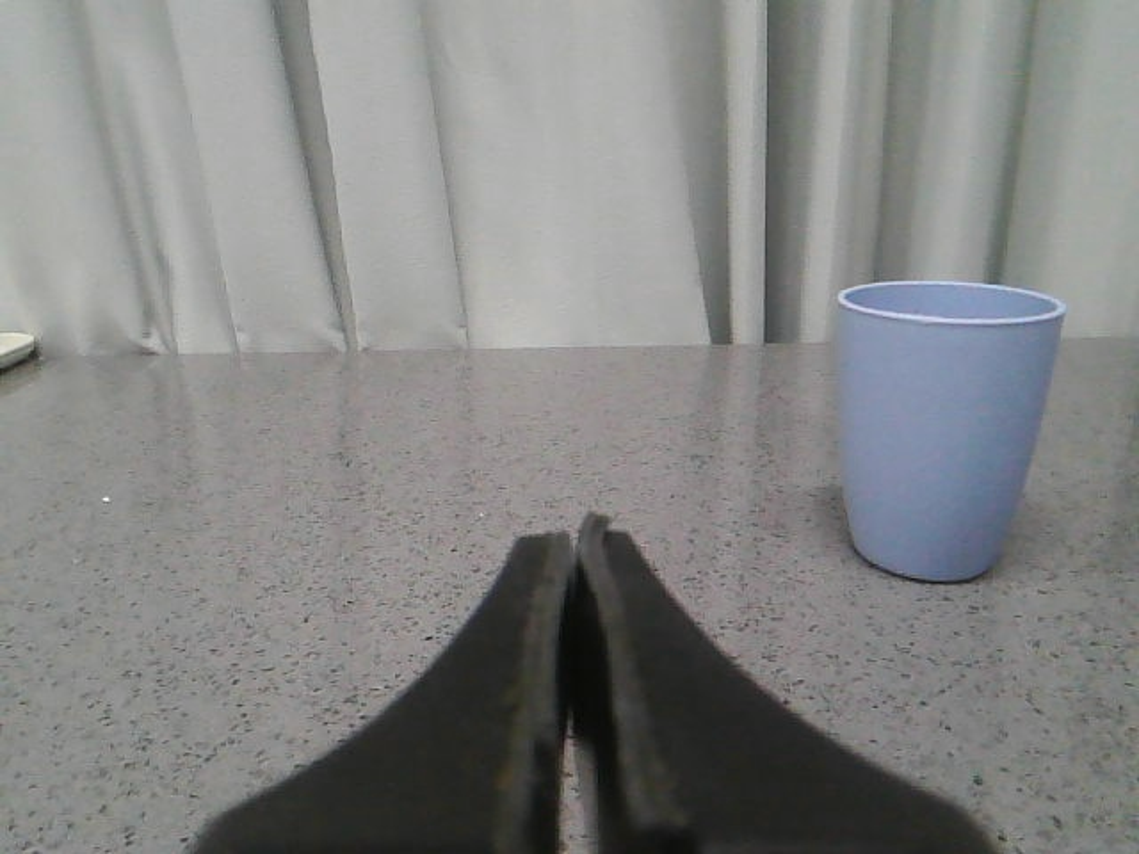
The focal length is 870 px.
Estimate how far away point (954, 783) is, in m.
0.233
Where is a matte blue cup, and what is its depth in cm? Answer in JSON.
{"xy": [944, 360], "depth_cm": 29.7}
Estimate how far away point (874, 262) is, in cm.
71.7
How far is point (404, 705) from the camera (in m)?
0.075
